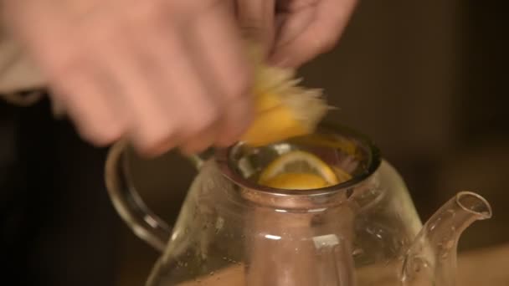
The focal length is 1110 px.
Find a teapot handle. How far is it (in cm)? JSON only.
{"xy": [134, 200], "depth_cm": 65.1}
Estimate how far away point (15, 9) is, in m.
0.452
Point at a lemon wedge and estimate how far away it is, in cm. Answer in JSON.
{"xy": [281, 105], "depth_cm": 53.5}
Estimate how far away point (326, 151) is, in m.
0.582
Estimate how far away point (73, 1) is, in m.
0.445
